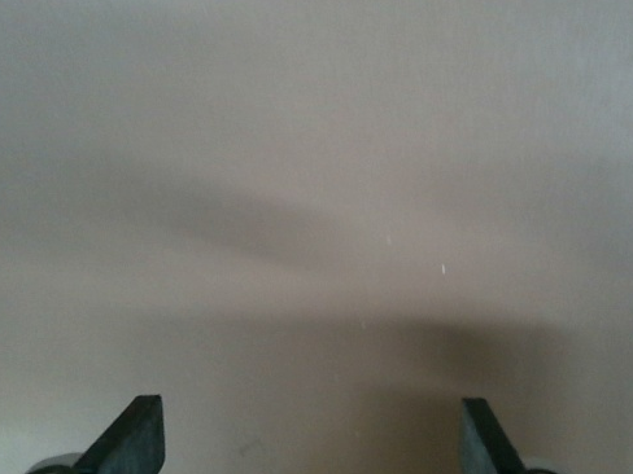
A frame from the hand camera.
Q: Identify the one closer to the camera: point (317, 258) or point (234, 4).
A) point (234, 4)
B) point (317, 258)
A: A
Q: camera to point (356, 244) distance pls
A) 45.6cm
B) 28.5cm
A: B
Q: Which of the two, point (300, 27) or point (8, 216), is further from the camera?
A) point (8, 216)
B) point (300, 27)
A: A
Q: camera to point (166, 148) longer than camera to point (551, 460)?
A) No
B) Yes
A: A
